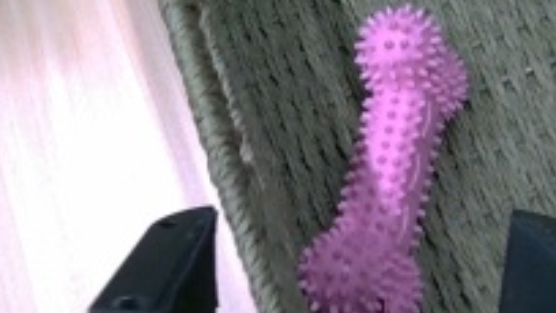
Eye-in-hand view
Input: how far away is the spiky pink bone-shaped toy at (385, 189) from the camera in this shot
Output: 204 millimetres
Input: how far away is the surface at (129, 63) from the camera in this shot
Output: 308 millimetres
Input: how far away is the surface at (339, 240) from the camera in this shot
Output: 196 millimetres
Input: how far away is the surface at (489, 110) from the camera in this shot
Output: 251 millimetres
